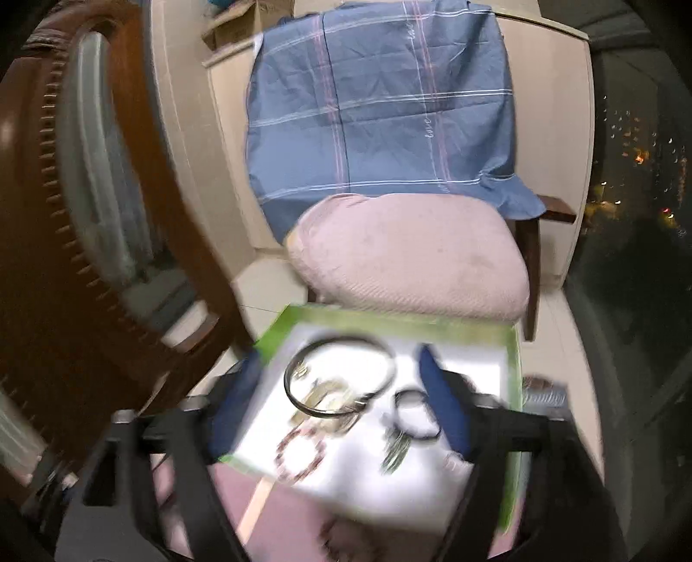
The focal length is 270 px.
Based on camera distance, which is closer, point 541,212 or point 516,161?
point 541,212

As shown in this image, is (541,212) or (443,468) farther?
(541,212)

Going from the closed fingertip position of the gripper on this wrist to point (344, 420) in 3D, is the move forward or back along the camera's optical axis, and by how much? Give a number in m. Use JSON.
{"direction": "forward", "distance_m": 0.121}

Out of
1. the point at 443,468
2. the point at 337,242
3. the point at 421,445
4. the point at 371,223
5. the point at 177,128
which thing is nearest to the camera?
the point at 443,468

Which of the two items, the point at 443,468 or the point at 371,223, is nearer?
the point at 443,468

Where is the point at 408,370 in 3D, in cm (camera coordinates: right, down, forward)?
(8.0, 10.6, 29.9)

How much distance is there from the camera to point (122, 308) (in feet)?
0.603

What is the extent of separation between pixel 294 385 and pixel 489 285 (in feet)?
0.895

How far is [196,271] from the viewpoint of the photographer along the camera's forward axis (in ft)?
0.874

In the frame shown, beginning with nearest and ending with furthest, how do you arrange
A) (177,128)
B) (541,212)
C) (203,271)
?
(203,271), (541,212), (177,128)

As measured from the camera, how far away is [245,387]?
0.096m

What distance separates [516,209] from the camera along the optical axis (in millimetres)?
596

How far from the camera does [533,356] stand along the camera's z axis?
0.708 meters

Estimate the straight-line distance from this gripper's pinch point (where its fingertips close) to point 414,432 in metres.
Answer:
0.175

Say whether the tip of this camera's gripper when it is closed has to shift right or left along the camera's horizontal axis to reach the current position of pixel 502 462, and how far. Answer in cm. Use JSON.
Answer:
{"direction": "right", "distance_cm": 4.1}

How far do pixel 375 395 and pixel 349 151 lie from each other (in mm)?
781

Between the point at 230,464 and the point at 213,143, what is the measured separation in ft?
4.101

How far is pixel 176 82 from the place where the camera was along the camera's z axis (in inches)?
28.14

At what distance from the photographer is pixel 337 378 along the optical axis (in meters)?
0.310

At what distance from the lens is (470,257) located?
34.1cm

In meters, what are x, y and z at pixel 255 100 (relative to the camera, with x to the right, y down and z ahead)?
(-0.317, -0.667, 0.774)

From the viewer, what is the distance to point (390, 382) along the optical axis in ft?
0.957

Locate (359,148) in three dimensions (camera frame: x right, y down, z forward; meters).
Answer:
(0.058, -0.445, 0.812)

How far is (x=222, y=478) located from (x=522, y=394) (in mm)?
311

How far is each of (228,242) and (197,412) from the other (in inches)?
51.39

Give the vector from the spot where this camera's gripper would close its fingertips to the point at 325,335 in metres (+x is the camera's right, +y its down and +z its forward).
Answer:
(-0.023, 0.034, 0.214)

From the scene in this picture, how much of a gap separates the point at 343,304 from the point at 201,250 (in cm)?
18.9
